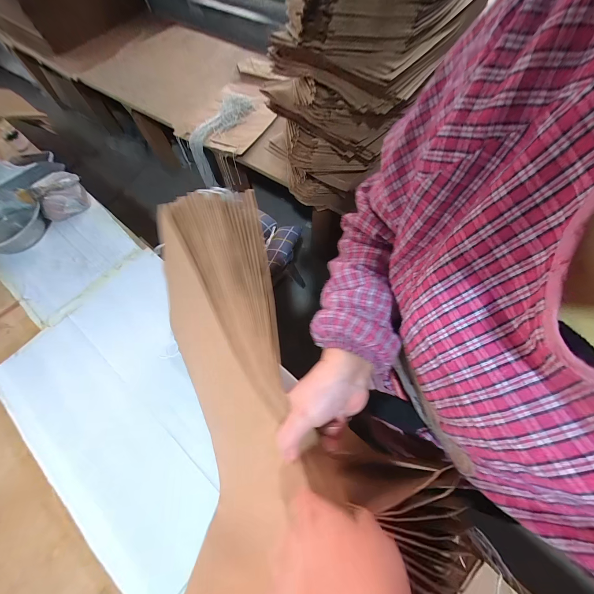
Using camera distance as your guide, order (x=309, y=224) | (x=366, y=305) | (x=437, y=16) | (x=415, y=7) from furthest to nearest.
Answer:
(x=309, y=224)
(x=437, y=16)
(x=415, y=7)
(x=366, y=305)

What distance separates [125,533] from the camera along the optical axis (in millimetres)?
532

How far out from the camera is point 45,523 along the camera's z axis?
522 millimetres

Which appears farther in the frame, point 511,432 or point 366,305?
point 366,305

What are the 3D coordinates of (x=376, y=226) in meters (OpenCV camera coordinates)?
(0.087, -0.077, 0.280)

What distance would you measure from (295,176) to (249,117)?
507 millimetres

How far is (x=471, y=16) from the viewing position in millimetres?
753

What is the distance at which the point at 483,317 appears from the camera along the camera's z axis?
16.9 cm

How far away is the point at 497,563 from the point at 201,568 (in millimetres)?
522

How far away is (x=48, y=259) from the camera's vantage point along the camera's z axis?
0.794 metres

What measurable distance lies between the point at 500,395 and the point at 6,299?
1.118 meters

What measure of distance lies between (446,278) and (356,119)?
76.1 cm

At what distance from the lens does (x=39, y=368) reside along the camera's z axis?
636mm

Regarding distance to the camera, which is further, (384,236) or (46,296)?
(46,296)

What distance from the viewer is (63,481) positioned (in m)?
0.556

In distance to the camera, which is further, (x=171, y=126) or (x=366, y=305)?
(x=171, y=126)

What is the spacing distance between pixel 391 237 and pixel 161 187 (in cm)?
152.3

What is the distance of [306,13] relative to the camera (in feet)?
1.903

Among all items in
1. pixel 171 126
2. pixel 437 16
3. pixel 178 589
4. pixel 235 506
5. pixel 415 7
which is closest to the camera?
pixel 235 506

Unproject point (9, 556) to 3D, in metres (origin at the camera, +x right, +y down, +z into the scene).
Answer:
(-0.558, 0.505, 0.499)

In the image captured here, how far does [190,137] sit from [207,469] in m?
1.289

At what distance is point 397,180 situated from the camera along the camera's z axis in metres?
0.233

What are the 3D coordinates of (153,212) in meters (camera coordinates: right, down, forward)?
(-0.856, -0.504, 1.535)
